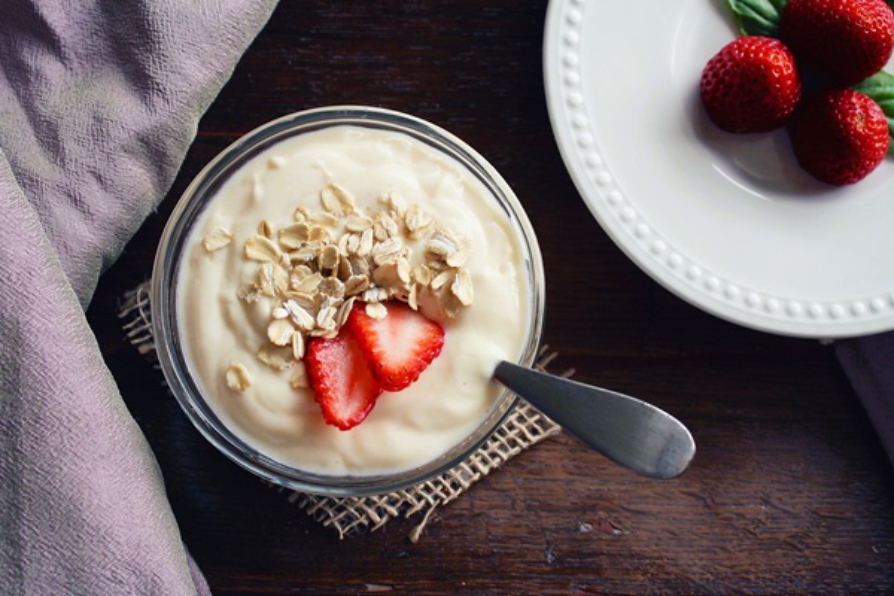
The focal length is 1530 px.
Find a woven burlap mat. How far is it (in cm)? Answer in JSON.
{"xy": [395, 501], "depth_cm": 47.9}
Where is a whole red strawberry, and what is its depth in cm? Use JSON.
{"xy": [839, 136], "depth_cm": 46.1}
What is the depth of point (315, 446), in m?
0.431
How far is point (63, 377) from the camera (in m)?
0.431
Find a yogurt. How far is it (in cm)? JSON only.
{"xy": [248, 322], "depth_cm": 42.7}
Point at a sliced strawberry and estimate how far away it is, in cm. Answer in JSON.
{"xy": [397, 343], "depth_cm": 41.6}
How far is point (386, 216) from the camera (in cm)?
42.5
